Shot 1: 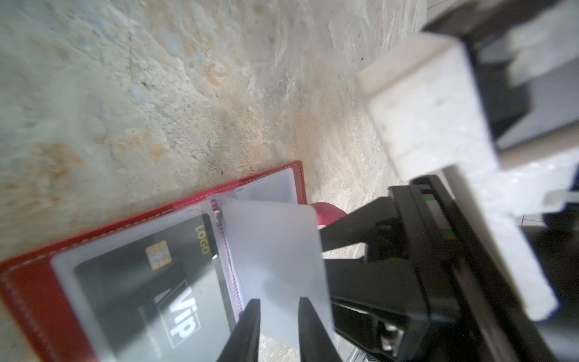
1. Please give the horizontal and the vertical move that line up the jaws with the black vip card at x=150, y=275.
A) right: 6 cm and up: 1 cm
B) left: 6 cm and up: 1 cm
B)
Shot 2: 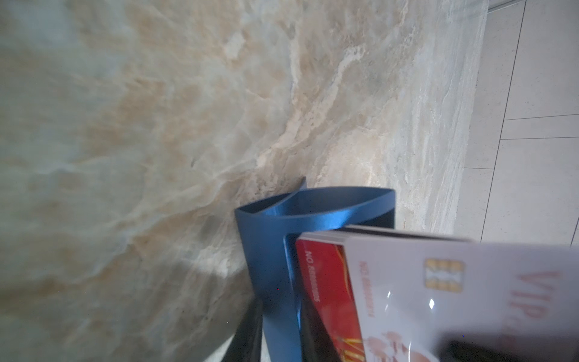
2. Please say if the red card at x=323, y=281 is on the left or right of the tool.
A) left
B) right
B)
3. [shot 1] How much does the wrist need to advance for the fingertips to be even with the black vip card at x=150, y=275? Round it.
1 cm
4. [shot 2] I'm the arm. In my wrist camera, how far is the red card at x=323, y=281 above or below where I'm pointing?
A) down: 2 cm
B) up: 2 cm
B)
